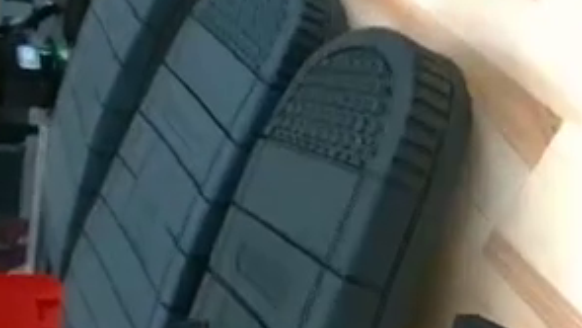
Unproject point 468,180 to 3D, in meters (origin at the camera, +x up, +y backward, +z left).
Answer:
(-0.005, -0.191, -0.053)

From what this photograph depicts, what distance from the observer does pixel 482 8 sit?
0.191 metres

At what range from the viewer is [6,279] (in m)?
0.497

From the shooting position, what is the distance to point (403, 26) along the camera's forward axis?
223 mm

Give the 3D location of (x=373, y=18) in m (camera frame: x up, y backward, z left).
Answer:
(0.051, -0.238, -0.030)

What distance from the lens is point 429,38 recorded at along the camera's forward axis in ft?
0.693

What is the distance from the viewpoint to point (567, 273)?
0.522ft

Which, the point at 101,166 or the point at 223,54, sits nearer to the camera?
the point at 223,54

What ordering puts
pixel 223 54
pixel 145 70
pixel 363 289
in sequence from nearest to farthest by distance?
1. pixel 363 289
2. pixel 223 54
3. pixel 145 70

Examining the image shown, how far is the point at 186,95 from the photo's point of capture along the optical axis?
26.2 centimetres

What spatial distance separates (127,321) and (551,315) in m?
0.172

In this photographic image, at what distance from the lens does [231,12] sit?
0.254 meters

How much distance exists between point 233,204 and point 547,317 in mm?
108

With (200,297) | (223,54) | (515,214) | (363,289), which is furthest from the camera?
(223,54)

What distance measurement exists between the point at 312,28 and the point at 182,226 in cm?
8.6

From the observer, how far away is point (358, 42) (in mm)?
196

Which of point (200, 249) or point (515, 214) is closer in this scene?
point (515, 214)

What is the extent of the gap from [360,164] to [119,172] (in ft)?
0.523

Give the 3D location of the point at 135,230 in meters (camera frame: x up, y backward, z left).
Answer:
(-0.029, -0.272, 0.067)

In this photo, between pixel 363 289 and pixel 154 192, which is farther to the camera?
pixel 154 192

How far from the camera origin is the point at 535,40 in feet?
0.570

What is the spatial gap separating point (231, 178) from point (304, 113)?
41mm

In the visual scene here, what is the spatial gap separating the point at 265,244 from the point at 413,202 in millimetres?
50
